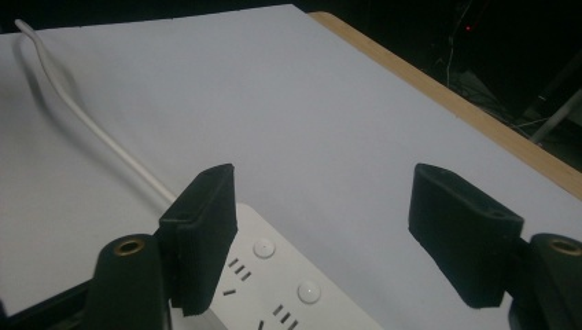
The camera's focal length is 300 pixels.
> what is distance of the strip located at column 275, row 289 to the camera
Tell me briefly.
About 19.1 centimeters from the camera.
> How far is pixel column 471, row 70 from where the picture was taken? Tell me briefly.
185.5 centimeters, roughly.
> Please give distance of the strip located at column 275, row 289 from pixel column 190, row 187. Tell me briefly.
Somewhere around 13.1 centimeters.
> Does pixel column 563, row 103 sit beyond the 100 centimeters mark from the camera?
Yes
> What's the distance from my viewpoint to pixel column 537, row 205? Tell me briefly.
32.9 centimeters or so.
